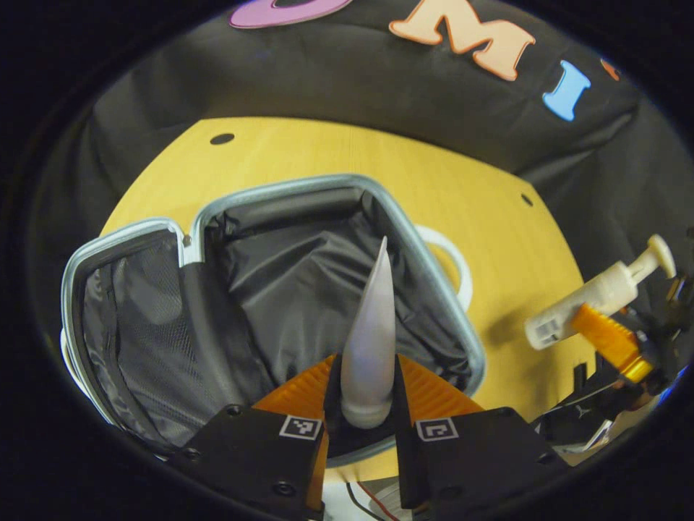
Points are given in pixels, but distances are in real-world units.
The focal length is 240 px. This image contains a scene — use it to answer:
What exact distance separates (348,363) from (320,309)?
142 mm

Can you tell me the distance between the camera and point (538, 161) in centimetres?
50.8

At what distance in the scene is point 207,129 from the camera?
1.335 ft

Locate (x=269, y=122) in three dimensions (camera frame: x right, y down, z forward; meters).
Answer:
(-0.202, -0.383, 0.453)

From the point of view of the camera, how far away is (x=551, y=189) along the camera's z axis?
22.33 inches

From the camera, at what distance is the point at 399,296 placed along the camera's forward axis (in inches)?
10.36

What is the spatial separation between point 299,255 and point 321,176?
0.358 ft

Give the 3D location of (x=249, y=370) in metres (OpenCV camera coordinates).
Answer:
(-0.086, 0.105, 0.166)

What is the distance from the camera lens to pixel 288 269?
26.2 cm

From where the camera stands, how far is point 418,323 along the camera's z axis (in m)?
0.246

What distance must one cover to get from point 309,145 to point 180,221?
0.993 feet

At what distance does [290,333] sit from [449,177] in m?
0.501

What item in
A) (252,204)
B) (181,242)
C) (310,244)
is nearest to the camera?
(181,242)

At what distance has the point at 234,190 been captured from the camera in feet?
1.058

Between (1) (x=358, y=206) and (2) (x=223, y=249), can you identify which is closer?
(2) (x=223, y=249)

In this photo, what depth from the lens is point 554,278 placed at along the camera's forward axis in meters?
0.400

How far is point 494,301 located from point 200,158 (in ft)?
2.032

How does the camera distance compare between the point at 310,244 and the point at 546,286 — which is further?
the point at 546,286

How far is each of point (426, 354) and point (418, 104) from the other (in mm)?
585

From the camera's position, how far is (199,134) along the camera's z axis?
0.392 meters

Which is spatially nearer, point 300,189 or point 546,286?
point 300,189

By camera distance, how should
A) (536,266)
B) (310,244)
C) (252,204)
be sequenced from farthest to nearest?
(536,266) → (310,244) → (252,204)

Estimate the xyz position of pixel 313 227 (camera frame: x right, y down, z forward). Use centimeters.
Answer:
(-4.3, -4.7, 28.7)
